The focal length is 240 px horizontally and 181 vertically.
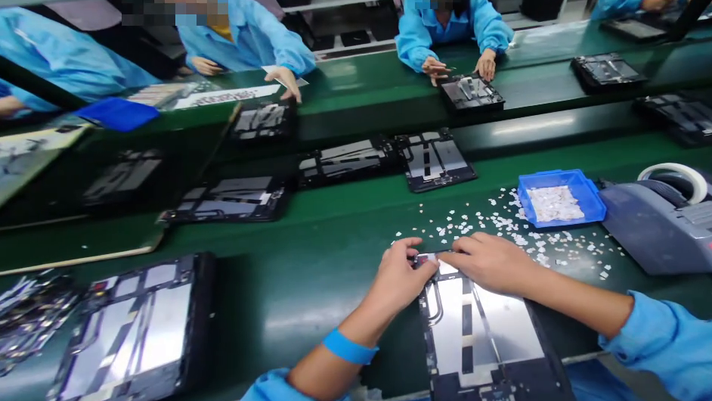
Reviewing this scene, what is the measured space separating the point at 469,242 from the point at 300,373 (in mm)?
258

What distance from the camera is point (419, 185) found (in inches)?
20.84

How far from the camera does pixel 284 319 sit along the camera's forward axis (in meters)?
0.46

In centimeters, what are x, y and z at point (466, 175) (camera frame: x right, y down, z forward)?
(23.2, -7.5, 49.4)

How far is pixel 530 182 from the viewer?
1.347 feet

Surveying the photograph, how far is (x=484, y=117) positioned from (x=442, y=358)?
0.72m

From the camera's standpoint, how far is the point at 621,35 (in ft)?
2.08

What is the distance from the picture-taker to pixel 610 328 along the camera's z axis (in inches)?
6.96

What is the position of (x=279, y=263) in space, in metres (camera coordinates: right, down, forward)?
(-0.130, 0.156, 0.536)

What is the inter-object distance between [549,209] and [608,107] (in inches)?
19.51

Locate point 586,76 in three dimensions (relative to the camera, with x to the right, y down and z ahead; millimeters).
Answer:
(673, -517, 550)

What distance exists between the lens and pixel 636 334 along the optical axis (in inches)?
6.06

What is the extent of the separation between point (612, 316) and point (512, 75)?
98.8 cm

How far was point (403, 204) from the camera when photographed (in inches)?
20.49

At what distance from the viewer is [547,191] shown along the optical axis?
0.40 metres

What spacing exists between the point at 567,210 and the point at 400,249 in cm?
33.5

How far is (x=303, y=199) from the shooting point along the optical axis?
2.076 ft

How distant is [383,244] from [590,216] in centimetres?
40.2
